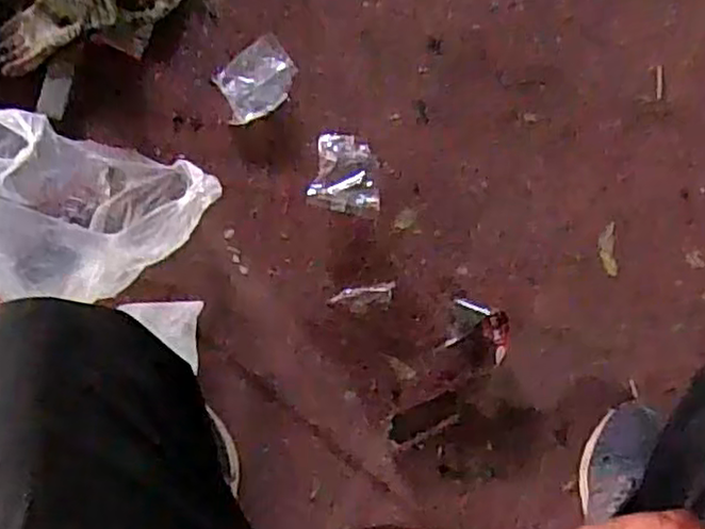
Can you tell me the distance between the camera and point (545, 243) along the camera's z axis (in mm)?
949

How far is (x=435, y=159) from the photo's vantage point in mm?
994

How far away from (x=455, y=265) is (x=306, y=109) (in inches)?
11.76

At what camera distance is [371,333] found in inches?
36.40

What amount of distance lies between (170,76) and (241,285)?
1.071 feet

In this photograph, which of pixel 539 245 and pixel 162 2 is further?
pixel 162 2

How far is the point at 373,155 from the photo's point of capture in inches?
38.18

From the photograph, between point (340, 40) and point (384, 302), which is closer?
point (384, 302)

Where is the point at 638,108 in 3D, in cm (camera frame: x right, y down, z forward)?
(38.3, -21.0, 99.4)

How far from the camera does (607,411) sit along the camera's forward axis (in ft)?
2.902

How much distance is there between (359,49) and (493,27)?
0.190 metres

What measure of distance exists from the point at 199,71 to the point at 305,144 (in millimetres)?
192

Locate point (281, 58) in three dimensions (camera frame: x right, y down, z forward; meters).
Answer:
(-0.096, -0.281, 1.007)

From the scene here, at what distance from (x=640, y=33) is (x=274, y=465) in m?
0.757

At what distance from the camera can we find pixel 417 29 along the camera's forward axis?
1.037 meters

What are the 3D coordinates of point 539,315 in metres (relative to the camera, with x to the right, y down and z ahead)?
(0.230, 0.063, 0.916)

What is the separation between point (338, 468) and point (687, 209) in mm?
554

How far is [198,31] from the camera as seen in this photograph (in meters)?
1.053

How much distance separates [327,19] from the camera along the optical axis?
3.450ft

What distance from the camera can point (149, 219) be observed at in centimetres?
86.0

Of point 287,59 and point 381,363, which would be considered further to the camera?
point 287,59
